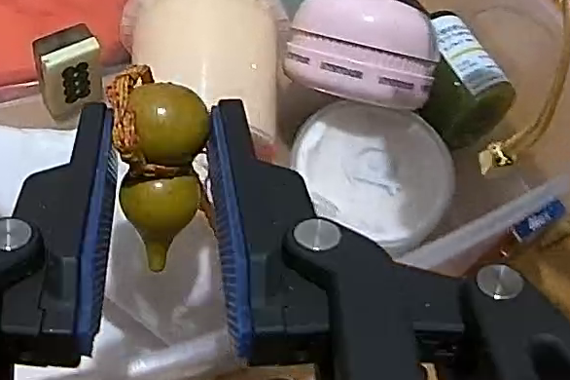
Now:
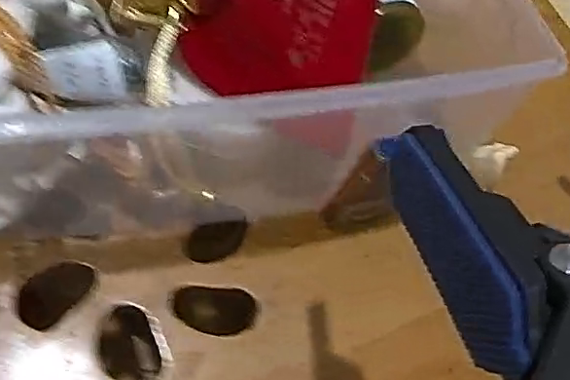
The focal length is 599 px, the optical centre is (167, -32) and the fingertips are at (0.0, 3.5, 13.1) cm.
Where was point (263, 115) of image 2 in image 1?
[455, 252]
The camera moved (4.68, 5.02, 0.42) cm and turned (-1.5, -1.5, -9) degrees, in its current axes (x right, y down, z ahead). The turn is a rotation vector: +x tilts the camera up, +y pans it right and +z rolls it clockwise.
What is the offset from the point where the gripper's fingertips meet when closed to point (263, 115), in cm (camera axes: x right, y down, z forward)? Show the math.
Match in image 1: (455, 252)
Lens distortion: too large to triangulate
Estimated depth ≈ 12.9 cm
Right of the camera = (x - centre x) · depth / focal length = (263 - 167) · 12.9 / 599 = 2.1 cm
Down from the camera = (y - centre y) · depth / focal length = (115 - (-32)) · 12.9 / 599 = 3.2 cm
From the fingertips = (right, down, depth) - fingertips = (2.1, 3.2, 12.9) - (0.0, 3.5, 13.1) = (2.1, -0.3, -0.2) cm
Between the fingers? maybe
